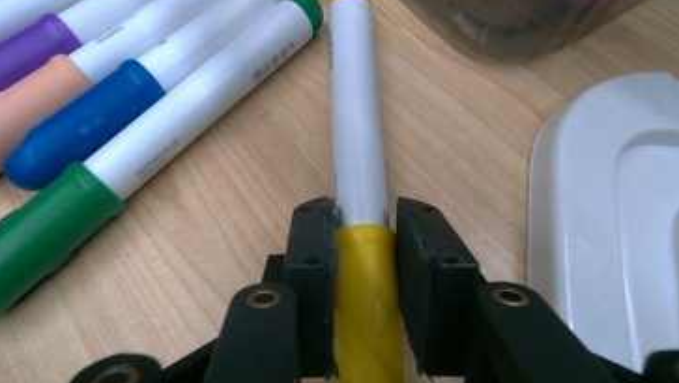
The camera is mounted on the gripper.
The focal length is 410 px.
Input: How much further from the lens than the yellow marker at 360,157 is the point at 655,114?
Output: 1.0 in
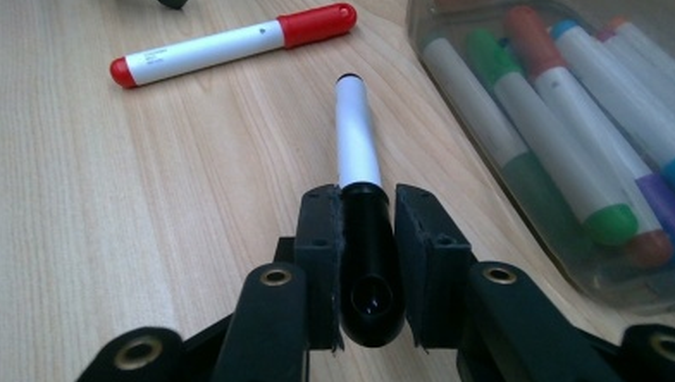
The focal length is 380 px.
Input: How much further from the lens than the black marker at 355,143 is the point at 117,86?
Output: 1.8 in
